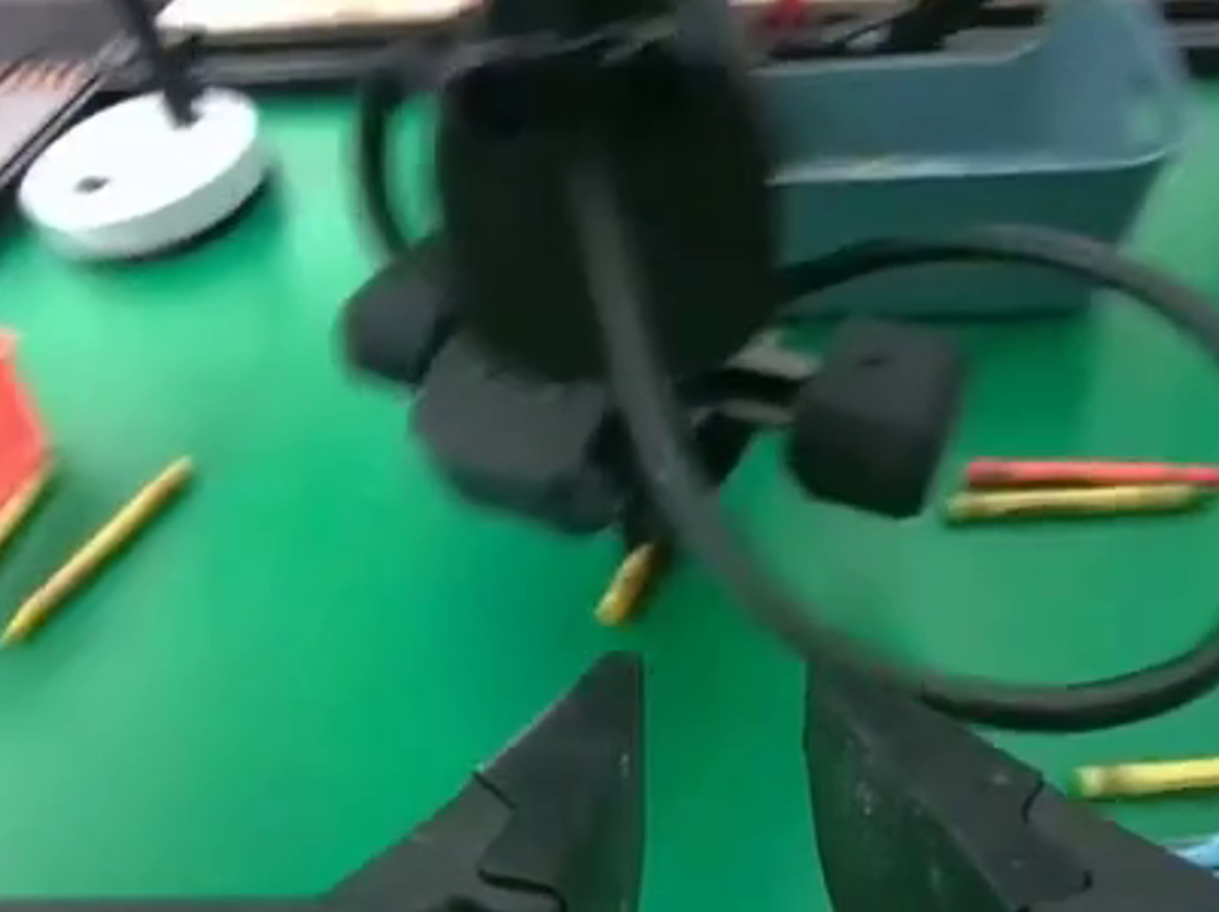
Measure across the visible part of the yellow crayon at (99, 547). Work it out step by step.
Physical span ≈ 9.7 cm
Edge pixels: (2, 643), (189, 461)
Span in pixels = √((189 − 2)² + (643 − 461)²) = 261 px
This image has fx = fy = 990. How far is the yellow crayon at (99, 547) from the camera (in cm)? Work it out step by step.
Depth = focal length × physical span / span in pixels = 990 × 9.7 / 261 = 36.8 cm
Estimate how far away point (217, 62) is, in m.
0.638
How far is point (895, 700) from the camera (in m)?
0.092
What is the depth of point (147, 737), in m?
0.334
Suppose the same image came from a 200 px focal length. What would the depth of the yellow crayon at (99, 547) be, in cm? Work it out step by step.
Depth = focal length × physical span / span in pixels = 200 × 9.7 / 261 = 7.4 cm
